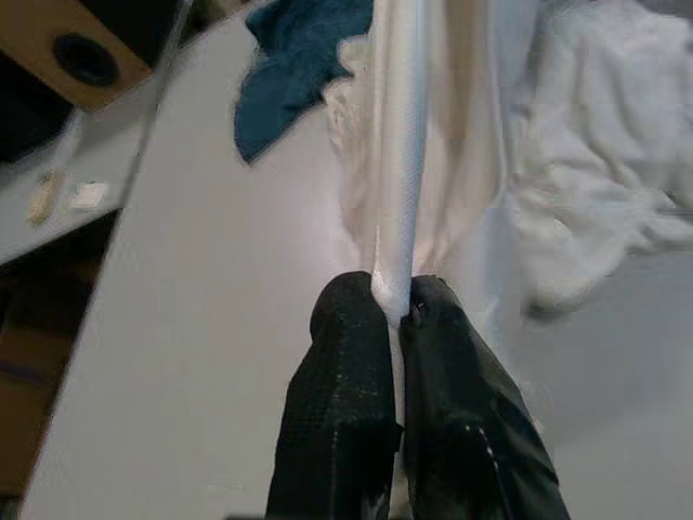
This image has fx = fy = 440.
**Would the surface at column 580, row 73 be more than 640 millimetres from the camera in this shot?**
No.

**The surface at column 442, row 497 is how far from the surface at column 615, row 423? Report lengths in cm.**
23.9 centimetres.

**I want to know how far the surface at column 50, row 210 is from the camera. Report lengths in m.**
0.799 metres.

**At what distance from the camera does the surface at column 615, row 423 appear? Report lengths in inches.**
9.7 inches.

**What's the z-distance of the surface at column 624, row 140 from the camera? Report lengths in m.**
0.276 metres.

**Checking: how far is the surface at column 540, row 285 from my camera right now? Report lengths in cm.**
28.4 centimetres.

